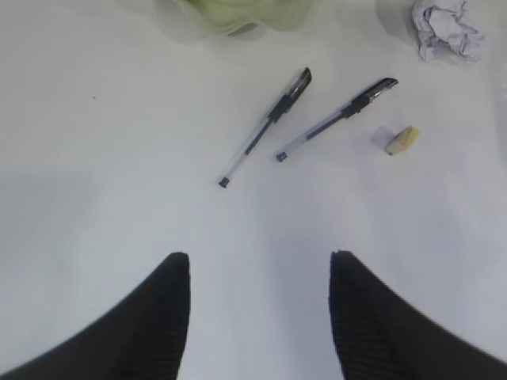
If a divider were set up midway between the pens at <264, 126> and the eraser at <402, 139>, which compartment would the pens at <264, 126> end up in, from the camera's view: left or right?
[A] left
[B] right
[A]
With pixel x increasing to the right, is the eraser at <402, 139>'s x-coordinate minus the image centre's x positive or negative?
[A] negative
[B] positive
[B]
